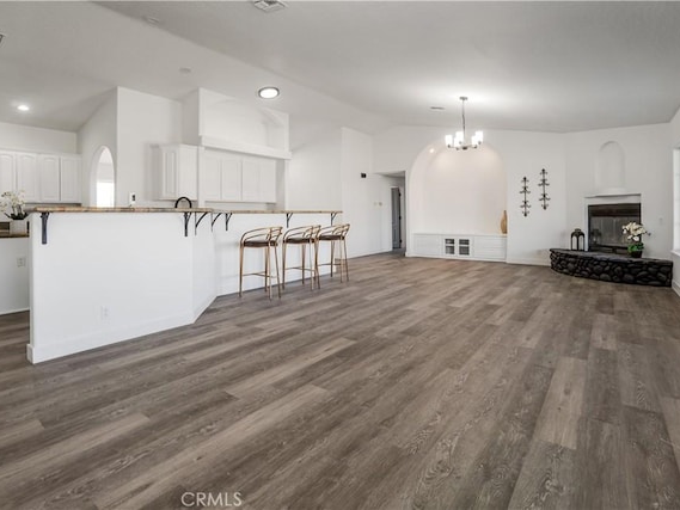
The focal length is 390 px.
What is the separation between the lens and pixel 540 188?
806cm

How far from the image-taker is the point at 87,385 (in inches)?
95.9

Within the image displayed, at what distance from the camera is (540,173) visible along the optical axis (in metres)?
8.02

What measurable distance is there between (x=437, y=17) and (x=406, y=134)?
20.9 ft

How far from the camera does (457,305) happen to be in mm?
4627

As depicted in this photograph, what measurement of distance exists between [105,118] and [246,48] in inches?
122

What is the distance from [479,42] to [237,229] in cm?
358

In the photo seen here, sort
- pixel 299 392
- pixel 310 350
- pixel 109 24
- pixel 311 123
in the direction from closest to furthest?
1. pixel 299 392
2. pixel 310 350
3. pixel 109 24
4. pixel 311 123

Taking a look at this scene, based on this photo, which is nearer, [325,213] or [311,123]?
[325,213]

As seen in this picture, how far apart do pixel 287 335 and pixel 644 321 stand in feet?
11.5

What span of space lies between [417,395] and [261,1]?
11.8 ft

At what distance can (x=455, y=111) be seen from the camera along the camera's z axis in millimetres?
6987

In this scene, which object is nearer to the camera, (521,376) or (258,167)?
(521,376)

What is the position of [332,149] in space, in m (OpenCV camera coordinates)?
(-0.18, -2.53, 9.41)

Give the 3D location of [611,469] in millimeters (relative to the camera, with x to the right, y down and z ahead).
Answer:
(1126, 894, 1655)

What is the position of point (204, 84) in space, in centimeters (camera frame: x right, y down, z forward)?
(-214, -270, 614)

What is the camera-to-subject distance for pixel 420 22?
3559mm

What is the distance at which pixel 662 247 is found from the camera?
663 centimetres

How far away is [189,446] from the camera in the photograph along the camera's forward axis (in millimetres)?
1793

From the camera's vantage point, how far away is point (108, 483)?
60.6 inches

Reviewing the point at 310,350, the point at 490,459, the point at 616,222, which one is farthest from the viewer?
the point at 616,222

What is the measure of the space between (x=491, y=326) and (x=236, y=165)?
558 cm

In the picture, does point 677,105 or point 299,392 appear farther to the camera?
point 677,105
